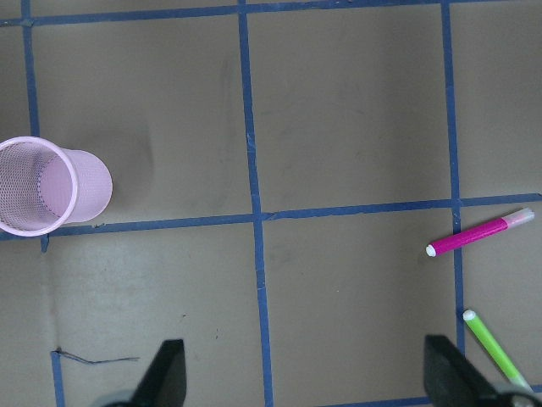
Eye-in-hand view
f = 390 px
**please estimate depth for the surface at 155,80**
45cm

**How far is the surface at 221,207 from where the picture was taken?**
46cm

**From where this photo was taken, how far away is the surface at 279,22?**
45cm

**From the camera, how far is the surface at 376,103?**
46cm

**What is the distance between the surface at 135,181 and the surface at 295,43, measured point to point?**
24cm

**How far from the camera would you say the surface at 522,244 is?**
48cm

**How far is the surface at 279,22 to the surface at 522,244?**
39cm

